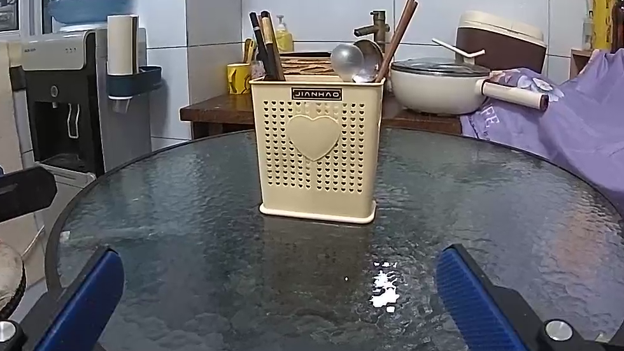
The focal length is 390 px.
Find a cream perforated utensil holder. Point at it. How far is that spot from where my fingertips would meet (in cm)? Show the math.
Where the fingertips would meet: at (282, 244), depth ~ 12.9 cm
Cream perforated utensil holder: at (316, 127), depth ~ 41.6 cm
Forward = object depth - fingertip depth = 41.6 - 12.9 = 28.7 cm
Right of the fingertips ~ 3.8 cm
Down from the fingertips ~ -4.6 cm
Straight-line distance = sqrt(forward**2 + right**2 + down**2) = sqrt(28.7**2 + 3.8**2 + (-4.6)**2) = 29.3 cm
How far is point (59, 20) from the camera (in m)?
1.072
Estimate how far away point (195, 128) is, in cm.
124.2
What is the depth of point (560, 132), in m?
0.717
